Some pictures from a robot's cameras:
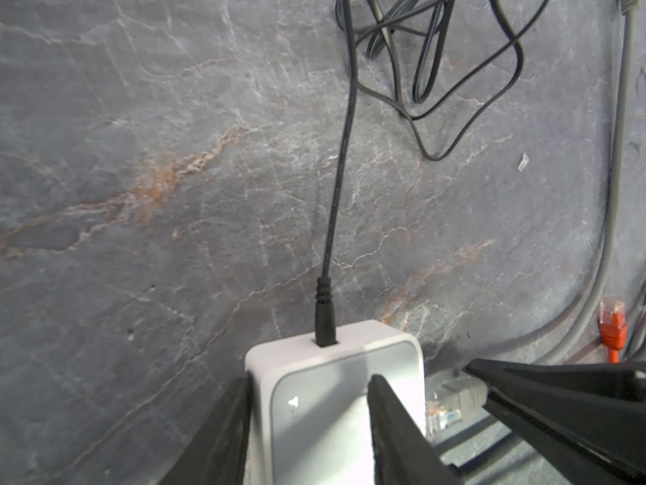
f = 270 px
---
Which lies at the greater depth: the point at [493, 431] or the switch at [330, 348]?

The point at [493, 431]

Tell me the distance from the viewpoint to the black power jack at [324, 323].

10 centimetres

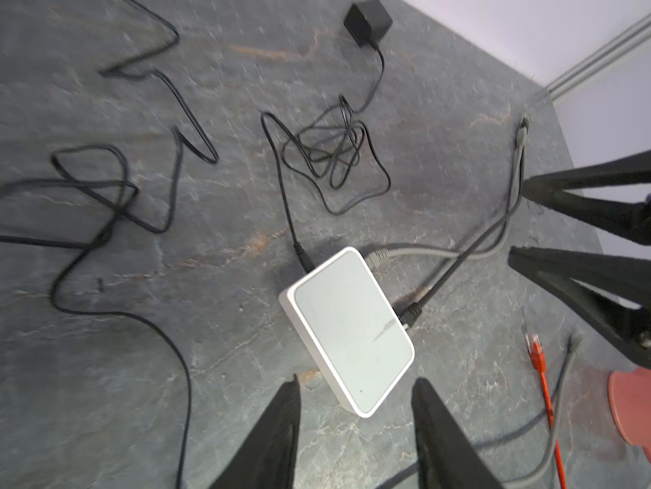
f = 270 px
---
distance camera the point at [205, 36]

24 centimetres

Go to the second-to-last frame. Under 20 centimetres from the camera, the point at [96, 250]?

Yes

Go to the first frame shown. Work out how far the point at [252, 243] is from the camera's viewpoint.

10 centimetres

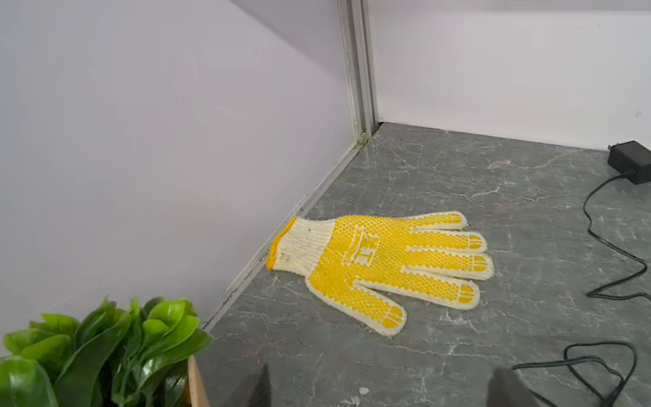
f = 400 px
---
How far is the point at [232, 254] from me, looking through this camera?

50 centimetres

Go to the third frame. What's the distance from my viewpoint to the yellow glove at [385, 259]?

42 centimetres

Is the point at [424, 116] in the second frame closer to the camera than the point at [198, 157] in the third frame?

Yes

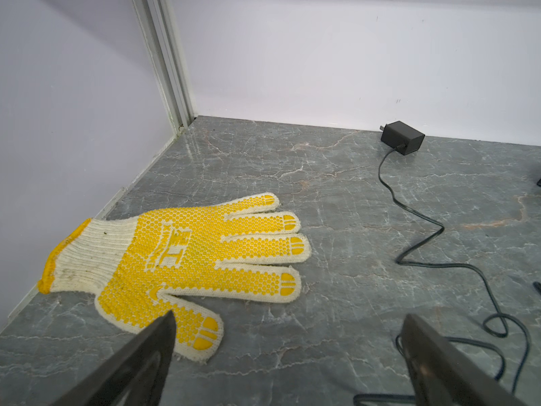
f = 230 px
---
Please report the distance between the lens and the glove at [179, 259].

22 centimetres

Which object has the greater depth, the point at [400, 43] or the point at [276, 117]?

The point at [276, 117]

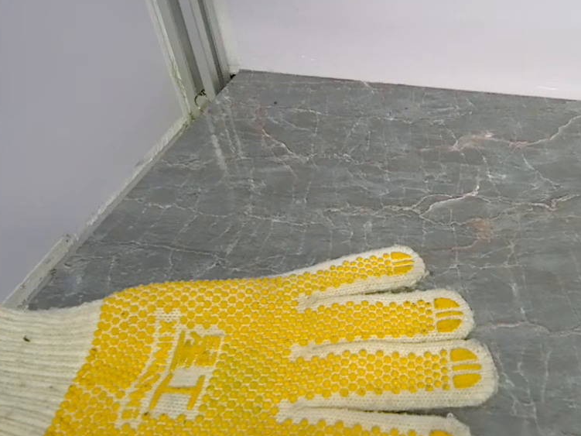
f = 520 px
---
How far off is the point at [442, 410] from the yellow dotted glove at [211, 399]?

10 centimetres

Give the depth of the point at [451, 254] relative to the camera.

27 centimetres

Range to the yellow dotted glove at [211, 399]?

23 centimetres

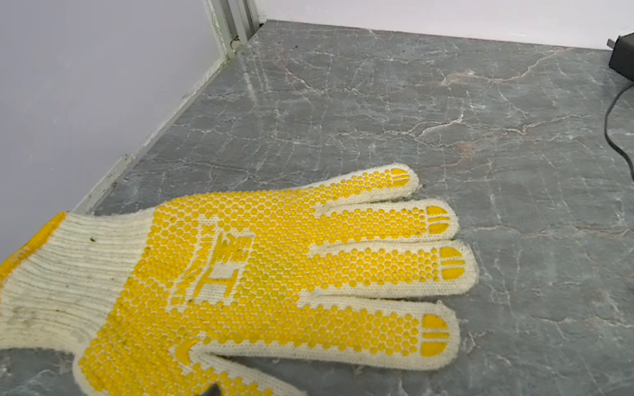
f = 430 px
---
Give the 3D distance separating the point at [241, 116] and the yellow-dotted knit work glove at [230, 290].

15 centimetres

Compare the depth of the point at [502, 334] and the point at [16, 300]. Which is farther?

The point at [16, 300]

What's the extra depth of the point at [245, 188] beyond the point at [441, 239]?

6 centimetres

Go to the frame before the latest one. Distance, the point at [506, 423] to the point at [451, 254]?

10 centimetres

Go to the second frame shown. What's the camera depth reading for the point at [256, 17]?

27 centimetres

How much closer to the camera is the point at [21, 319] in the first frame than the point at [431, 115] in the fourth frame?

31 centimetres

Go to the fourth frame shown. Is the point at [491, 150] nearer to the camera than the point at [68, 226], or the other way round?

The point at [68, 226]

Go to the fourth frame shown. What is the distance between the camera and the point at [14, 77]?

23 centimetres

